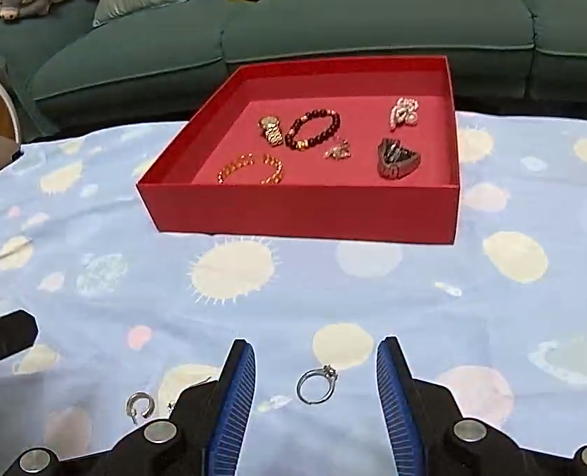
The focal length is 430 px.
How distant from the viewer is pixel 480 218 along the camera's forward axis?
0.294 metres

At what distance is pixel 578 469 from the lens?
0.195 feet

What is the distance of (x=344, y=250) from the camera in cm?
29.9

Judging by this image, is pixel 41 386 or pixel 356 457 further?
pixel 41 386

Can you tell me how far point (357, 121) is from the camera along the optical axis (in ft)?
1.412

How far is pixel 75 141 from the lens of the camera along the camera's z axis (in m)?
0.527

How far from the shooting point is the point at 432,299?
0.829 feet

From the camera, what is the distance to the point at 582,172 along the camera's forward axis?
1.009 feet

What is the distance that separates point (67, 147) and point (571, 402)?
609 millimetres

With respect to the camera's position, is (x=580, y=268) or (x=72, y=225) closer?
(x=580, y=268)

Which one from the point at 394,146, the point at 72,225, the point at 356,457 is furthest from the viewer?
the point at 72,225

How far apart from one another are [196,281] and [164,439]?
0.235m

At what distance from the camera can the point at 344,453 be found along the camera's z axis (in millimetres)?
194

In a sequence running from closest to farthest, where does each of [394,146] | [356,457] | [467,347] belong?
[356,457]
[467,347]
[394,146]

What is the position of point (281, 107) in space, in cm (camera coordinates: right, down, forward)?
(-1.4, -15.0, 48.3)

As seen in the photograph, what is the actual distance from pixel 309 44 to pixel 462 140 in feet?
2.007

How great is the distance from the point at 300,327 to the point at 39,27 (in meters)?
1.451

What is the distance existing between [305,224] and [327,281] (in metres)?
0.047

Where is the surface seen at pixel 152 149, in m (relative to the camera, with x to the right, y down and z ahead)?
(-0.164, -0.102, 0.475)

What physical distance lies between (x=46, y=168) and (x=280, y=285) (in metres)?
0.405

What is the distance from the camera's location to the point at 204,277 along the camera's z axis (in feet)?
1.001

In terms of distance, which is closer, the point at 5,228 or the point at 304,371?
the point at 304,371

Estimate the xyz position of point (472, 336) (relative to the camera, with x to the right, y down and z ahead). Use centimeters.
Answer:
(10.1, 5.6, 22.7)
